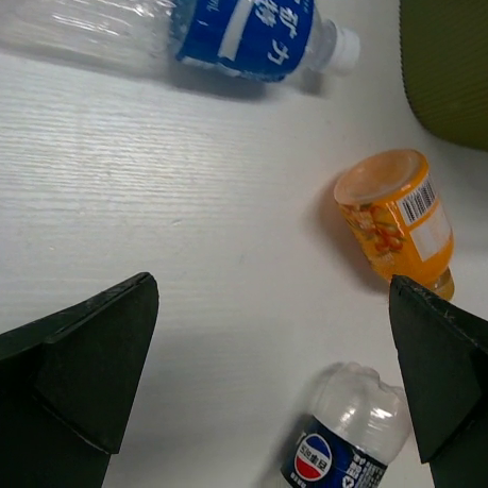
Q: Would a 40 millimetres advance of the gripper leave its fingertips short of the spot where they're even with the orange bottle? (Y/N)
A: Y.
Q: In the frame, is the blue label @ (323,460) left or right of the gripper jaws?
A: Right.
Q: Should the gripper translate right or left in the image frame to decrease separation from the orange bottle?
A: Right.
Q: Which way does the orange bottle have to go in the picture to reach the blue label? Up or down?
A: Down.
